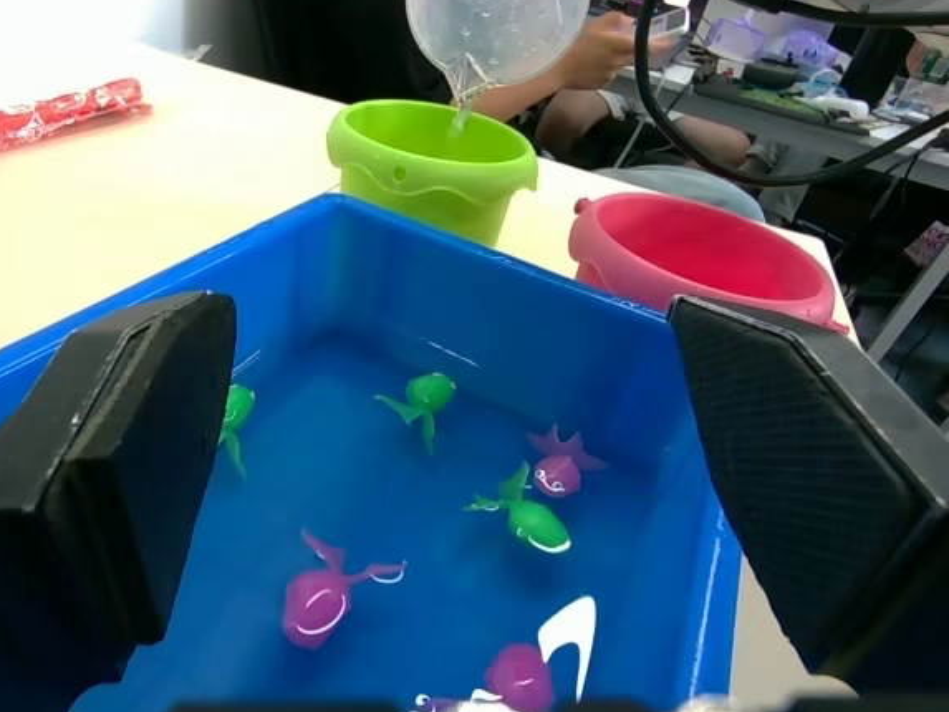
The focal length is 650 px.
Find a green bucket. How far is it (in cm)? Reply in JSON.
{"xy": [433, 163], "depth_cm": 30.9}
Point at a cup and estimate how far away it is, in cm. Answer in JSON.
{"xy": [499, 10], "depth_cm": 34.9}
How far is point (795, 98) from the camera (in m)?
1.054
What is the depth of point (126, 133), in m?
0.542
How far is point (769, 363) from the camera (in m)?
0.073
